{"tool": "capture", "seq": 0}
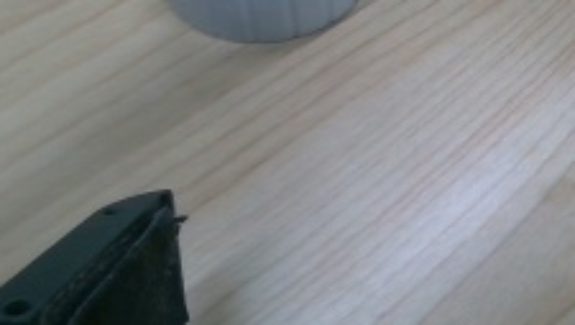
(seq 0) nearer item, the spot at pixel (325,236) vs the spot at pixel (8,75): spot at pixel (325,236)
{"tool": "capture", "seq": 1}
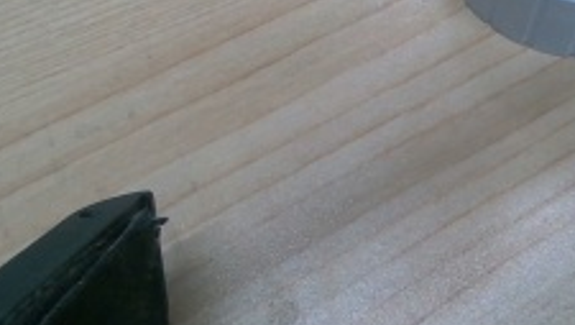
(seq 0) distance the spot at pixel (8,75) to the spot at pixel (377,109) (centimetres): 8.9
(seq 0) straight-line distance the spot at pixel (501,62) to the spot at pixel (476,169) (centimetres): 3.1
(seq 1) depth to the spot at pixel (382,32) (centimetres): 12.3
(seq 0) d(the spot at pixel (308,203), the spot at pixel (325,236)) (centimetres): 0.9
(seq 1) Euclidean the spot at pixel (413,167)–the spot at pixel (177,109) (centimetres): 5.0
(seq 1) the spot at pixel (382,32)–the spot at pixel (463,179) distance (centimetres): 4.0
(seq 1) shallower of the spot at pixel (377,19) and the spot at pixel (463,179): spot at pixel (463,179)
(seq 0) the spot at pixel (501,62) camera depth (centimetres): 13.2
